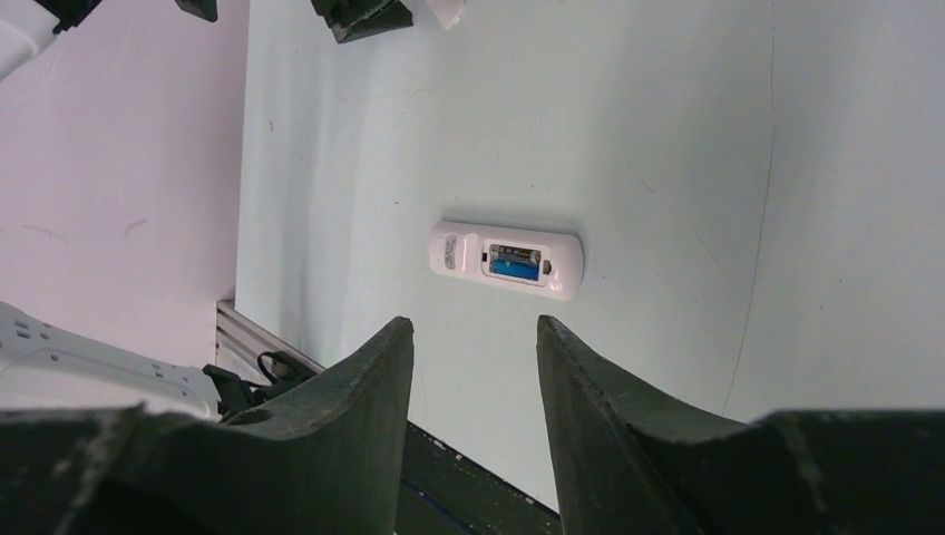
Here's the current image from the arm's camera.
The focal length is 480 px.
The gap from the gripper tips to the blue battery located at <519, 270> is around 7.7 in.
